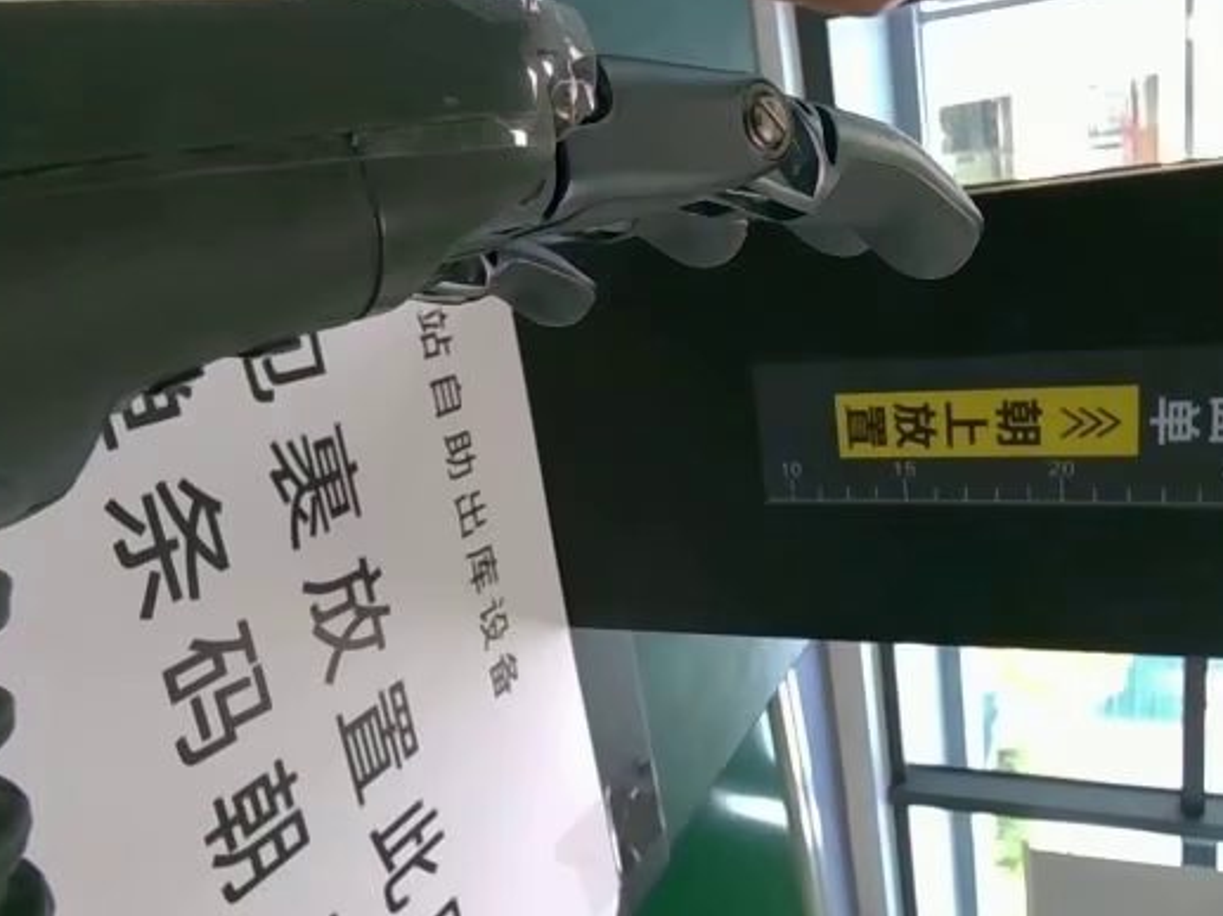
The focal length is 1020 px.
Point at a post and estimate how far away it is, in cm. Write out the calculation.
Location: (1124, 434)
Edges: (1115, 176), (1115, 649)
Size in pixels = 649 − 176 = 473 px
Real size ≈ 14.8 cm
Distance = focal length × real size ÷ size in pixels = 1020 × 14.8 ÷ 473 = 31.9 cm
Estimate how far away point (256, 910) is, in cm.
27.3
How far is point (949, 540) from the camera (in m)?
0.344
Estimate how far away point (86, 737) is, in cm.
22.8
